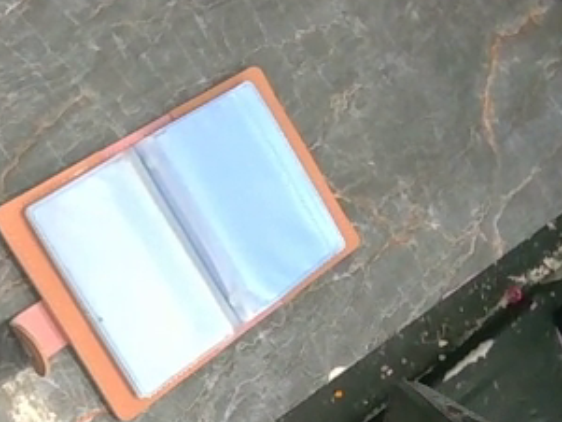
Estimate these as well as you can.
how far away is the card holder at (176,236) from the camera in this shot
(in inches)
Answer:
14.1
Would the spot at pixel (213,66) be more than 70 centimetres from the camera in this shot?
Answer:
No.
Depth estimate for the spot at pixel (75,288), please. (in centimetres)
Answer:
32.8
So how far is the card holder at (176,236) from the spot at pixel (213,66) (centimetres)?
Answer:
9.4
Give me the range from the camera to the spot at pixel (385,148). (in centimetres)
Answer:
45.5
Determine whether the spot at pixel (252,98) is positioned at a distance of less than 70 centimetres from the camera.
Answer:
Yes.
